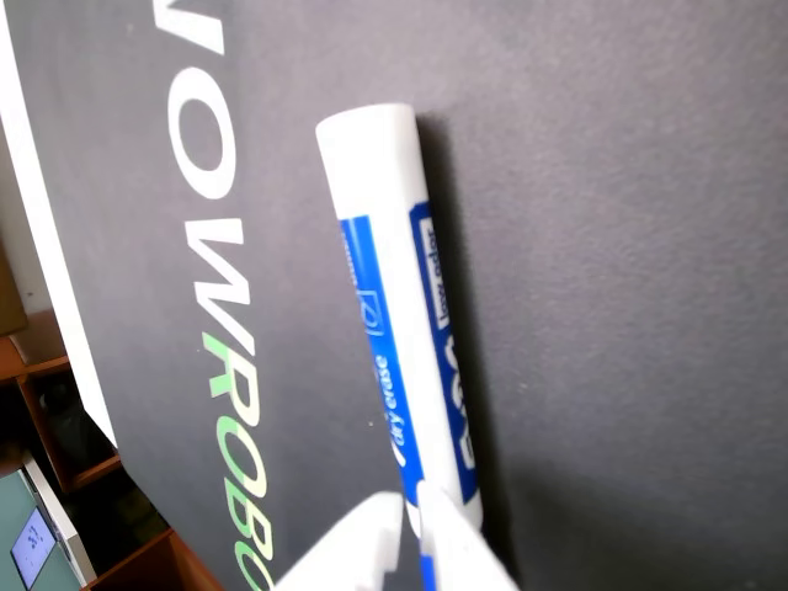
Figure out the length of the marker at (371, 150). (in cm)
7.4 cm
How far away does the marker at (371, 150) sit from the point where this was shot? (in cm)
7.6 cm
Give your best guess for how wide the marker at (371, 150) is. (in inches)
0.7 in
